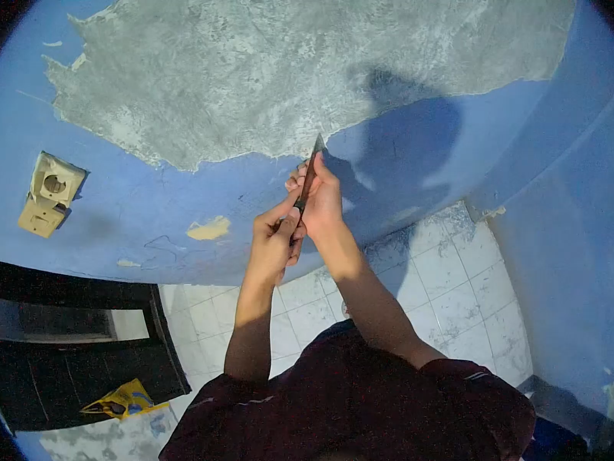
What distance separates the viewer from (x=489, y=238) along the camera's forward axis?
47.50 inches

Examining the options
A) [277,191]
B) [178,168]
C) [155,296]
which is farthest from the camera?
[155,296]

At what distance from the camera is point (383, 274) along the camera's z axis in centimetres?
145.3

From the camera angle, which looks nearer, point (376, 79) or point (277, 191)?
point (376, 79)

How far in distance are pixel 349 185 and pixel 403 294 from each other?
1072mm

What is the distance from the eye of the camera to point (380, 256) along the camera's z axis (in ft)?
4.712

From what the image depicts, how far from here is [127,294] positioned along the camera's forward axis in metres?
1.719

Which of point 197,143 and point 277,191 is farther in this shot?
point 277,191

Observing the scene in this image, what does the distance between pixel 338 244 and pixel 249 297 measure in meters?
0.153

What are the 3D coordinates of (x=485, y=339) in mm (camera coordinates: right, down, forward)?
(1178, 711, 1100)

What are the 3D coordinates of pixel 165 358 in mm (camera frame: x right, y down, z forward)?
(-1351, 1193, 1688)

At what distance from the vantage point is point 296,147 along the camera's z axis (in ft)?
1.187

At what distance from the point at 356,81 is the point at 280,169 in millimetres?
201

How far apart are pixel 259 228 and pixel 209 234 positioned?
26.2cm

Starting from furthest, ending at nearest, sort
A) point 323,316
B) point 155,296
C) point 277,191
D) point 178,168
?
point 155,296 > point 323,316 > point 277,191 > point 178,168

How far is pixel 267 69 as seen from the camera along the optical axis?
0.211 meters

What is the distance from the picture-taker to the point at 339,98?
28.9 centimetres

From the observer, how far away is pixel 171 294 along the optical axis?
1.883 meters

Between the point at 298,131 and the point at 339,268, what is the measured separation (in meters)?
0.217

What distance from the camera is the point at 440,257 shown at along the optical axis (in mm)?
1319

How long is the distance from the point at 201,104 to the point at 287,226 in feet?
0.639

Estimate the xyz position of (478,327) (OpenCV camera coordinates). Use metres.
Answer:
(1.101, 0.617, 1.130)

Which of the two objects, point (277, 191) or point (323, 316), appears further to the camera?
point (323, 316)
